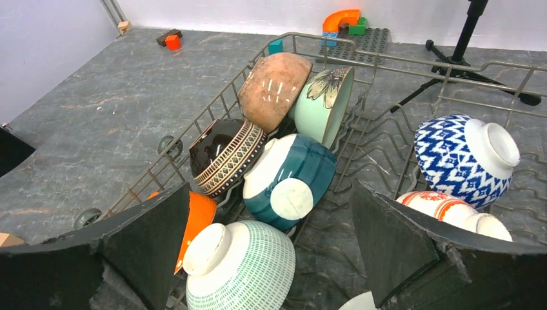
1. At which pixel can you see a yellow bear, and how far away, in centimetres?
There isn't a yellow bear in this view.
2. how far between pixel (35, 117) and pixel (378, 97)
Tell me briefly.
The distance of pixel (35, 117) from pixel (378, 97) is about 69.3cm.
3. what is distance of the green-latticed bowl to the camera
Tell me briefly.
The camera is separated from the green-latticed bowl by 21.9cm.
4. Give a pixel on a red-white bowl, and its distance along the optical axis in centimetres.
(446, 206), 23.7cm
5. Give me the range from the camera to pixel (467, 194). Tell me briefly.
Pixel (467, 194) lies at roughly 27.8cm from the camera.
